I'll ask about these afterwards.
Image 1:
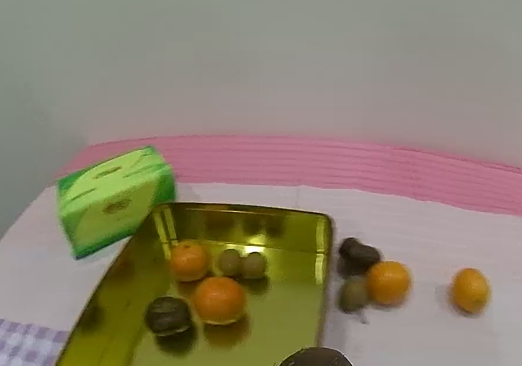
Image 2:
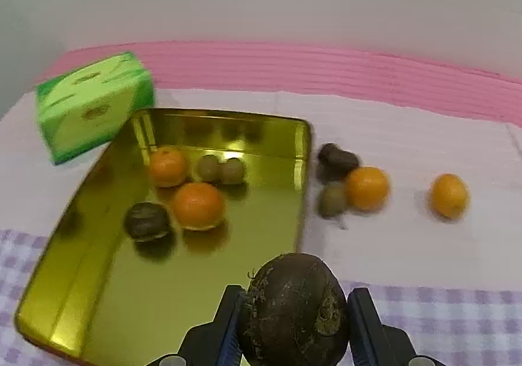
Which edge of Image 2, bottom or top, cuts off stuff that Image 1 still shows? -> top
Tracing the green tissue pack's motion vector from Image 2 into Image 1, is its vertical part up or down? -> down
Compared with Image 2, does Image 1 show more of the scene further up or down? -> up
